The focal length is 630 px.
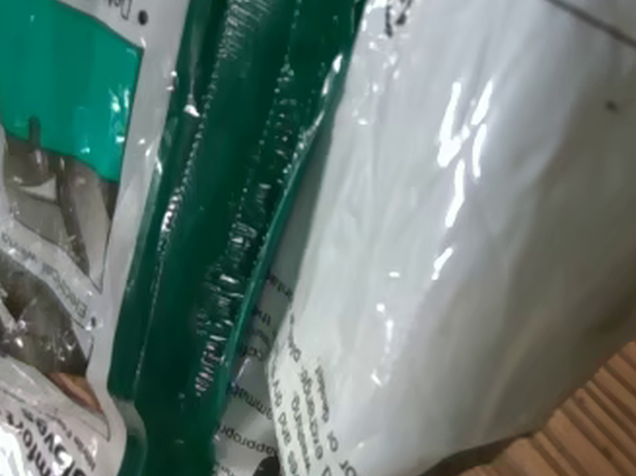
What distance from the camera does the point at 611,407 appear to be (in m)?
0.269

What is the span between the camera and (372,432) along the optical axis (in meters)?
0.063

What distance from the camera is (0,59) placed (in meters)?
0.120

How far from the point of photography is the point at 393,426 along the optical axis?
6.2 cm

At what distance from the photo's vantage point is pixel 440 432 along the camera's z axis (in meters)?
0.061

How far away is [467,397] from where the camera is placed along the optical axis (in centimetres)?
6.0

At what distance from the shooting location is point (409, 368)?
2.37 inches
